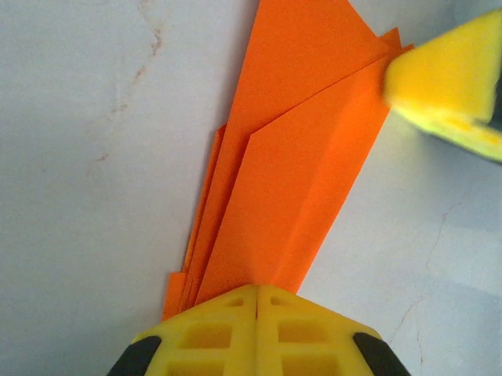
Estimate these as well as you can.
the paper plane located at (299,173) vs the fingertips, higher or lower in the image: higher
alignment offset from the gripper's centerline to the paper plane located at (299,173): right by 1.4 centimeters; up by 3.2 centimeters
